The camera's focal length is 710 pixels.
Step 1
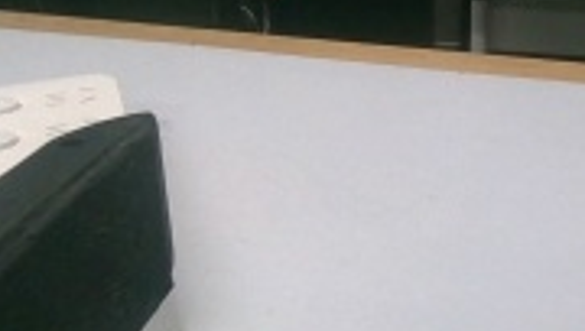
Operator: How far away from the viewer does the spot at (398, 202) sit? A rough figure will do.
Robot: 31 centimeters
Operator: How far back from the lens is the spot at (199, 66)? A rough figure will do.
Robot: 50 centimeters
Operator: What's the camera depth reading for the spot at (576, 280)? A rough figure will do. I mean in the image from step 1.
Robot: 25 centimeters
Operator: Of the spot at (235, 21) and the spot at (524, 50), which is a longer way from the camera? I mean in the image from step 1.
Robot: the spot at (235, 21)
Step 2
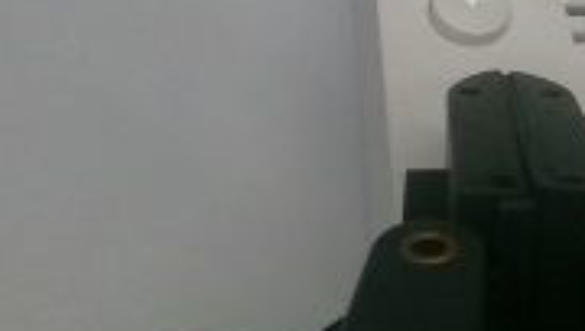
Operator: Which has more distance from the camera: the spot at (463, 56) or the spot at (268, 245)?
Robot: the spot at (268, 245)
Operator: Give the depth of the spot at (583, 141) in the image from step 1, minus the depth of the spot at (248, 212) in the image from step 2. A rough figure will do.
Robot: 21 centimeters
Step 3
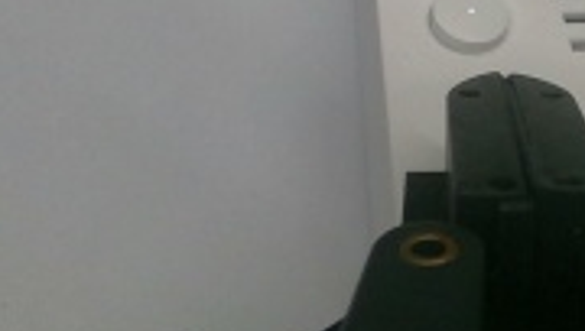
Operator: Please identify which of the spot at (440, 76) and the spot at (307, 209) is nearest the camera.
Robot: the spot at (440, 76)
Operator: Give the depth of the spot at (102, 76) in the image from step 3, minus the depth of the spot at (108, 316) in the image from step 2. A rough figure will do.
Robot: 3 centimeters
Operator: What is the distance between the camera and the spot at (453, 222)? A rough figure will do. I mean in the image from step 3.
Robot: 8 centimeters
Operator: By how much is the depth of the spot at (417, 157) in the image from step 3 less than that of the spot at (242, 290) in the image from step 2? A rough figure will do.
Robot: 4 centimeters
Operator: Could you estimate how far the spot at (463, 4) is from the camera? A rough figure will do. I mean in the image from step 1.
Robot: 204 centimeters
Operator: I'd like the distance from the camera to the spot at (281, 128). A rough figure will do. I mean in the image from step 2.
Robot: 15 centimeters
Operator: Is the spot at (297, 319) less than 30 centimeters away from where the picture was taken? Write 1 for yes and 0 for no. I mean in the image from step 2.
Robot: 1
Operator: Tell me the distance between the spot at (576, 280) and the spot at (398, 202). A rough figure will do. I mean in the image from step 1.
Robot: 9 centimeters
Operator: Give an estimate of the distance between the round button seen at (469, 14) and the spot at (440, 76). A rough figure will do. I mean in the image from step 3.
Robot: 2 centimeters
